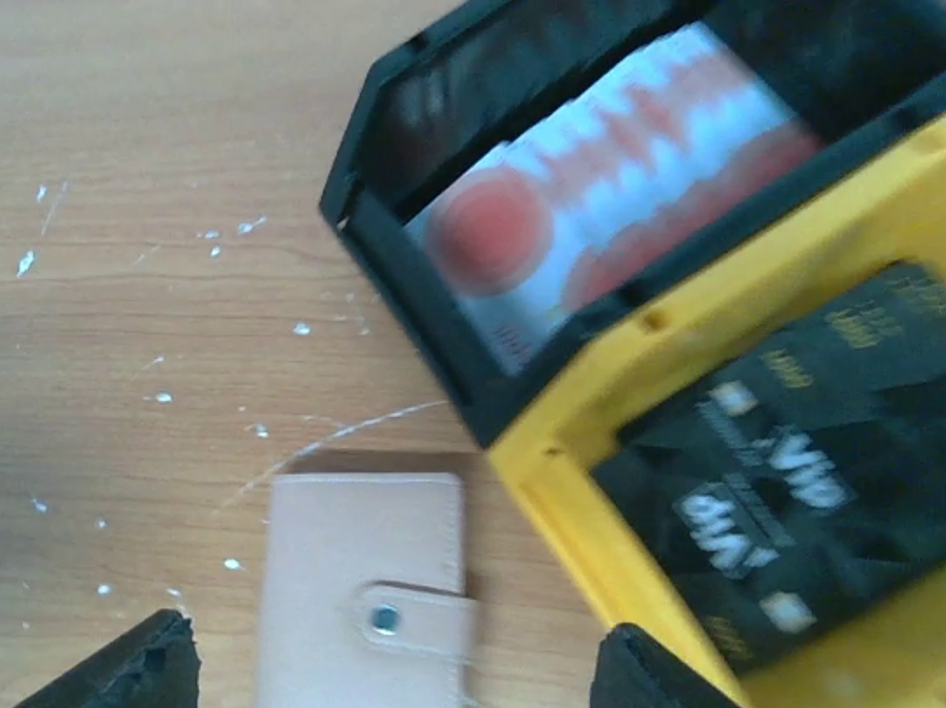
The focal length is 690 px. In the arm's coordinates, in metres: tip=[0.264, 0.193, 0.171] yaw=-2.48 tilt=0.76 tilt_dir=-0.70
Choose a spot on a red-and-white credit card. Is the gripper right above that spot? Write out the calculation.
Red-and-white credit card: at (620, 175)
Going straight down, the gripper lands at: (492, 613)
Error right in the image ≈ 0.057 m
Error up in the image ≈ 0.163 m
Image right, in the arm's axes = (cos(yaw), sin(yaw)) = (cos(-2.48), sin(-2.48)) = (-0.789, -0.614)
Image up, in the arm's axes = (-sin(yaw), cos(yaw)) = (0.614, -0.789)
Move = error right × image right + error up × image up = 0.057 × (-0.789, -0.614) + 0.163 × (0.614, -0.789) = (0.055, -0.164) m
New position = tip + move = (0.264, 0.193) + (0.055, -0.164) = (0.319, 0.029) m
Distance to move = √(0.055² + (-0.164)²) = 0.173 m
Lined up (within 0.02 m)? 0.173 ≥ 0.02, so no
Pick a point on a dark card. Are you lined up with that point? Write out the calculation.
Dark card: at (779, 471)
Going straight down, the gripper lands at: (492, 613)
Error right in the image ≈ 0.100 m
Error up in the image ≈ 0.046 m
Image right, in the arm's axes = (cos(yaw), sin(yaw)) = (cos(-2.48), sin(-2.48)) = (-0.789, -0.614)
Image up, in the arm's axes = (-sin(yaw), cos(yaw)) = (0.614, -0.789)
Move = error right × image right + error up × image up = 0.100 × (-0.789, -0.614) + 0.046 × (0.614, -0.789) = (-0.051, -0.098) m
New position = tip + move = (0.264, 0.193) + (-0.051, -0.098) = (0.213, 0.095) m
Distance to move = √((-0.051)² + (-0.098)²) = 0.110 m
Lined up (within 0.02 m)? 0.110 ≥ 0.02, so no
